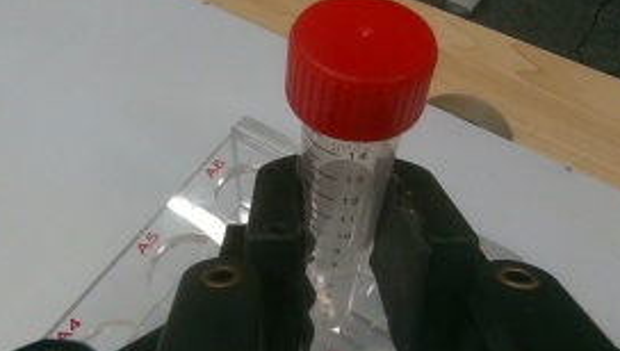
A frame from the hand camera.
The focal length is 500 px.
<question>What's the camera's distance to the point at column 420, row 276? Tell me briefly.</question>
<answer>Estimated at 0.075 metres.</answer>
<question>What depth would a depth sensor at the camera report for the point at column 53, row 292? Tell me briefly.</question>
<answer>Its depth is about 0.175 metres.</answer>
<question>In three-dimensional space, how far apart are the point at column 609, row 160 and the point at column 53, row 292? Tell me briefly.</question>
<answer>Roughly 0.255 metres.</answer>
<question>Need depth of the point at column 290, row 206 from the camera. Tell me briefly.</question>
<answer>0.081 metres from the camera.</answer>
